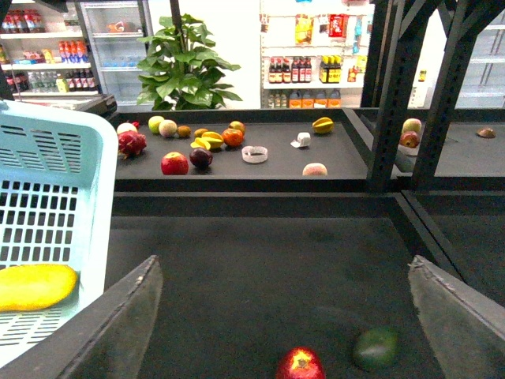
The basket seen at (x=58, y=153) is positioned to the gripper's left.
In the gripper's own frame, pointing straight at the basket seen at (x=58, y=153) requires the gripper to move down.
